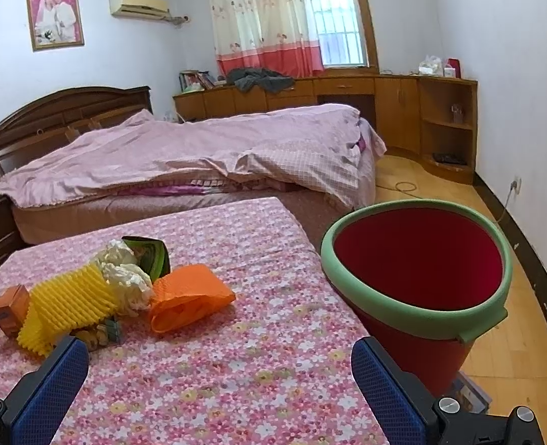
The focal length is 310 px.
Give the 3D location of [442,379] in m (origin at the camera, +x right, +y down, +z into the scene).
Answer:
(0.225, 0.189, 0.322)

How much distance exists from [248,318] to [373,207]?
258 millimetres

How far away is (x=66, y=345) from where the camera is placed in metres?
0.08

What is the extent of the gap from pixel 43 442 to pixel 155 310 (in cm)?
23.0

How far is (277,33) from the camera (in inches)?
120.05

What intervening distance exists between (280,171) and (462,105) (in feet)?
7.00

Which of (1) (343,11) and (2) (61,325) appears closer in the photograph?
(2) (61,325)

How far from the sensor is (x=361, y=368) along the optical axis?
0.10 metres

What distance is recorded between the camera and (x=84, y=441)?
0.16 metres

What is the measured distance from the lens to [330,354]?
0.782 ft

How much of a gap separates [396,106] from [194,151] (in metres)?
2.15

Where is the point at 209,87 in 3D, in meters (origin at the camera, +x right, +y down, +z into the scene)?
(-0.700, -1.609, 3.433)

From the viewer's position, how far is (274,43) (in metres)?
3.12

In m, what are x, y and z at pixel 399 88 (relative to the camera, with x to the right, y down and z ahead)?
(1.197, -1.230, 2.553)

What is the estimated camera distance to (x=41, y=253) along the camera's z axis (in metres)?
0.47

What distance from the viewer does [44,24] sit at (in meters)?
1.67

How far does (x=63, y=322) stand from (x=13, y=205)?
1.71 meters

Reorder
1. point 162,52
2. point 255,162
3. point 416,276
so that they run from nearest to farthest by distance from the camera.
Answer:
point 416,276 < point 255,162 < point 162,52

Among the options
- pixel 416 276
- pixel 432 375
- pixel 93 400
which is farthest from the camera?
pixel 416 276

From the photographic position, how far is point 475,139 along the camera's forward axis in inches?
77.78

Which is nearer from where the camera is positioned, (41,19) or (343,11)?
(41,19)

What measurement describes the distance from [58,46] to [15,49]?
432mm

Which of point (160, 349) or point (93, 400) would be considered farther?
point (160, 349)
